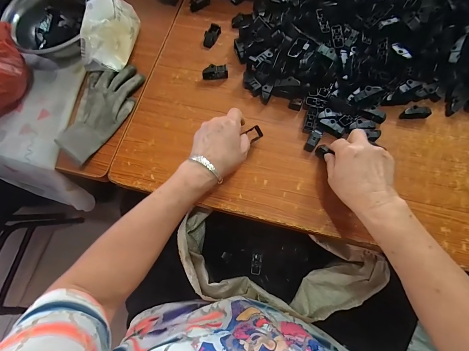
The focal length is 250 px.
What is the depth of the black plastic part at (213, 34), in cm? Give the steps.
Opposite edges: (217, 24), (204, 47)
Actual span ~ 5.6 cm
Apparent span = sqrt((217 - 204)**2 + (47 - 24)**2) = 26 px
Distance from the camera = focal length * actual span / apparent span = 250 * 5.6 / 26 = 53.8 cm
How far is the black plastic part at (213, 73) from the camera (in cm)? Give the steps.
Opposite edges: (202, 72), (227, 70)
Actual span ~ 5.2 cm
Apparent span = sqrt((227 - 202)**2 + (72 - 70)**2) = 25 px
Distance from the camera = focal length * actual span / apparent span = 250 * 5.2 / 25 = 52.0 cm
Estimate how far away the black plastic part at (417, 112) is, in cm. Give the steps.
Opposite edges: (400, 114), (431, 112)
Actual span ~ 5.7 cm
Apparent span = sqrt((431 - 400)**2 + (114 - 112)**2) = 31 px
Distance from the camera = focal length * actual span / apparent span = 250 * 5.7 / 31 = 46.0 cm
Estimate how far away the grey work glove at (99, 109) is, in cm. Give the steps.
Opposite edges: (131, 65), (78, 164)
Actual span ~ 21.1 cm
Apparent span = sqrt((131 - 78)**2 + (164 - 65)**2) = 112 px
Distance from the camera = focal length * actual span / apparent span = 250 * 21.1 / 112 = 47.1 cm
